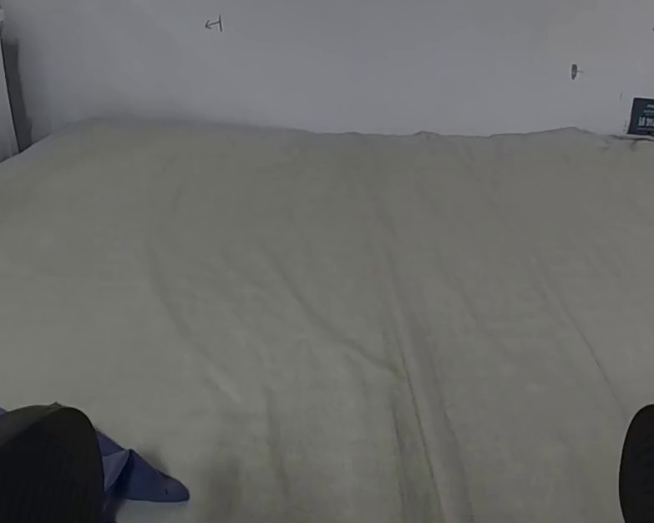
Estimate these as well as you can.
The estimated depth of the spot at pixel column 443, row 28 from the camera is 108 centimetres.
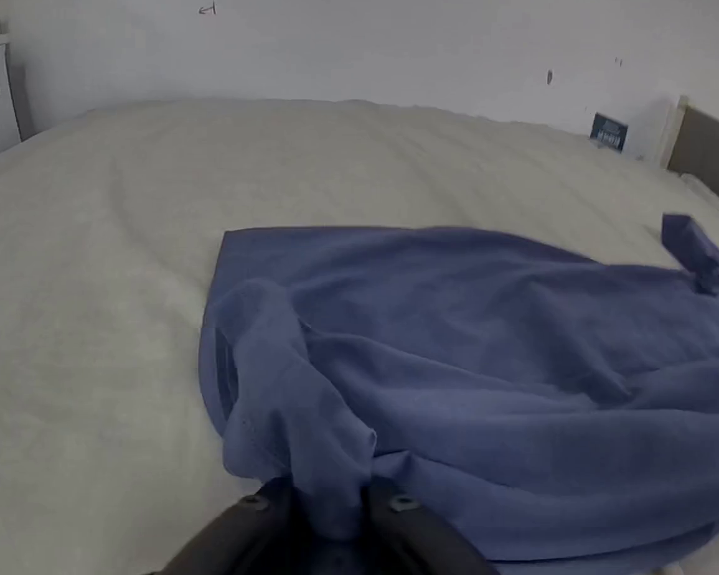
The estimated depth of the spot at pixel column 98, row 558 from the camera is 7 centimetres.
